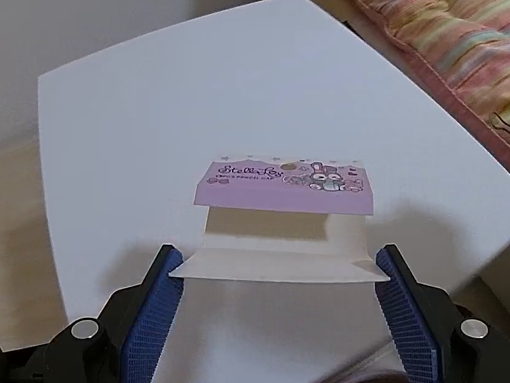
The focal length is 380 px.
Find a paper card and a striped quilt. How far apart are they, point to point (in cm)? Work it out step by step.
Paper card: pixel (313, 187), depth ≈ 13.3 cm
Striped quilt: pixel (498, 15), depth ≈ 52.0 cm
Offset in the image plane ≈ 43.4 cm
Depth offset = 52.0 - 13.3 = 38.7 cm
Distance = √(offset in the image plane² + depth offset²) = √(43.4² + 38.7²) = 58.1 cm
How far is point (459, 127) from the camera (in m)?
0.312
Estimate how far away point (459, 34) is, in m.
0.518
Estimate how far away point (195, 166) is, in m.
0.282
